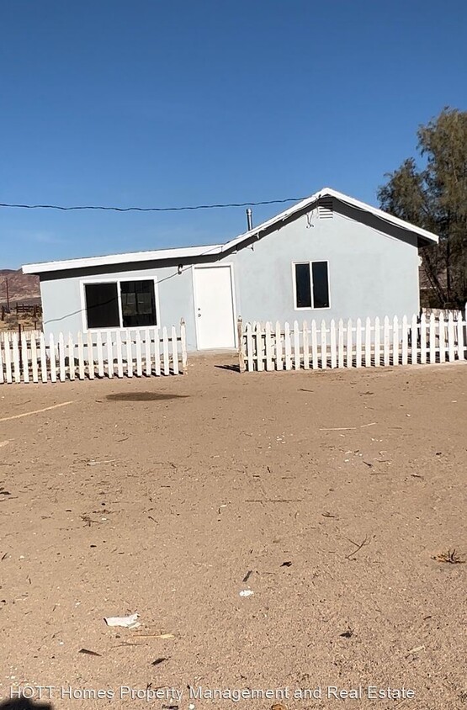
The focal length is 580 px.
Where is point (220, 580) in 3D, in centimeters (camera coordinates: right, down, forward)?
(-7, 131, 340)

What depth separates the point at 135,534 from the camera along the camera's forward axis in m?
4.07

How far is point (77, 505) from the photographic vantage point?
185 inches

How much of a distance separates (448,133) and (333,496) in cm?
2705

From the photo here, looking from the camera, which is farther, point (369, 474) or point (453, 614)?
point (369, 474)

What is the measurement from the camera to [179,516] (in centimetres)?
439

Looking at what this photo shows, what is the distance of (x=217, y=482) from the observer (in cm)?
514

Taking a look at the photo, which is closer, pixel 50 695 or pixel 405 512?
pixel 50 695

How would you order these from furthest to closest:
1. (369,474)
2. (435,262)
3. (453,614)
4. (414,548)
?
(435,262) > (369,474) > (414,548) > (453,614)

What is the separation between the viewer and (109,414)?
8469 millimetres

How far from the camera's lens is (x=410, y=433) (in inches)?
260

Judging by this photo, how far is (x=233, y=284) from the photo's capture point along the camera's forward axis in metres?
16.5

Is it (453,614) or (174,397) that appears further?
(174,397)

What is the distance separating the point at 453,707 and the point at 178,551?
1.92m

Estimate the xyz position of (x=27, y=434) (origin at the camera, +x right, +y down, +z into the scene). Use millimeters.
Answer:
(-2583, 996, 7328)

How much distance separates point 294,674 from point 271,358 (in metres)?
9.89

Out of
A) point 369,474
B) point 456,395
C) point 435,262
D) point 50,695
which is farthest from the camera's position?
point 435,262

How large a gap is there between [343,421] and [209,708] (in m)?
5.29

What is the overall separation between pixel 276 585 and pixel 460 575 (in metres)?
1.06

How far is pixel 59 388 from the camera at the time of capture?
37.4 feet

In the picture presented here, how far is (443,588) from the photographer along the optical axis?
322cm

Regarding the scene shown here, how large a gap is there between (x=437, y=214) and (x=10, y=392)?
934 inches

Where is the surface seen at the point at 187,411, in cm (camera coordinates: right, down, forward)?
(-66, 81, 837)
